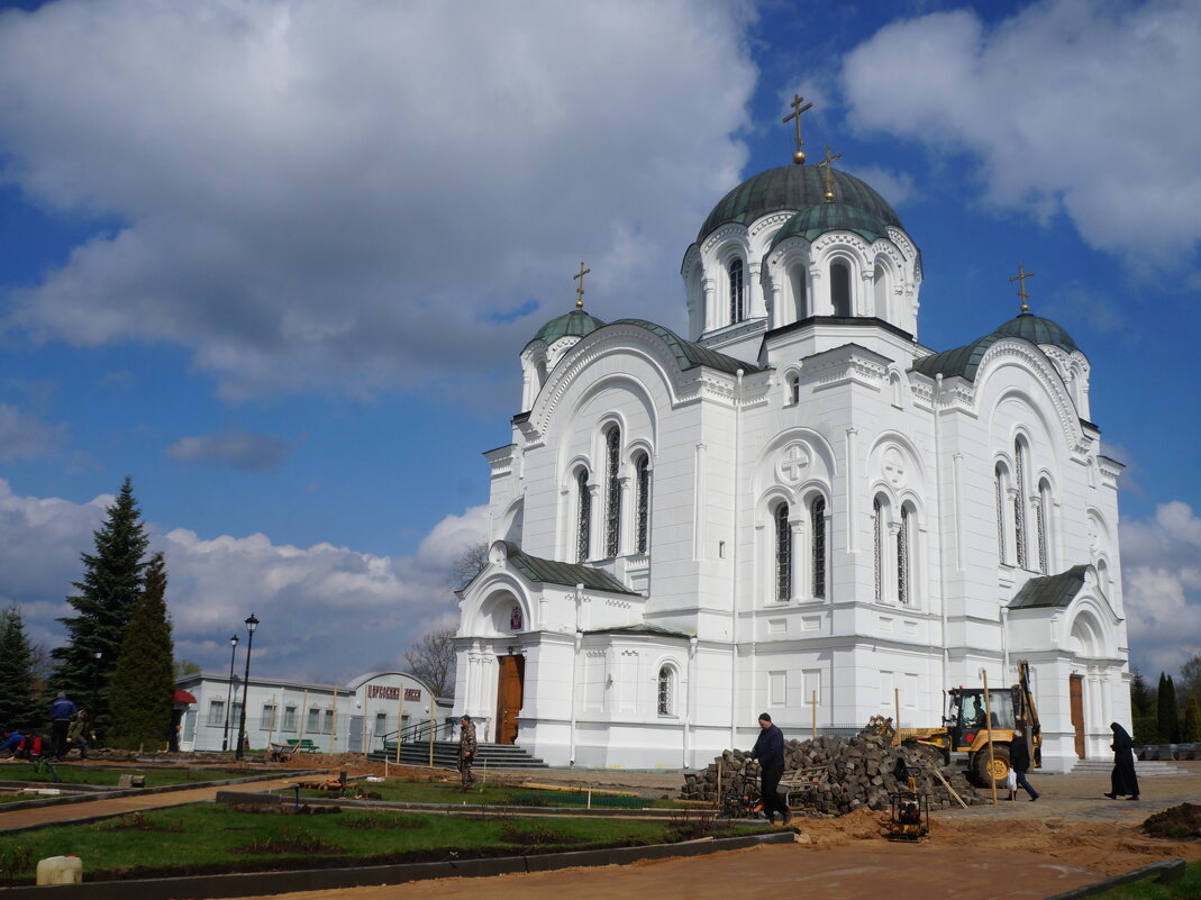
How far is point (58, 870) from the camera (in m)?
7.941
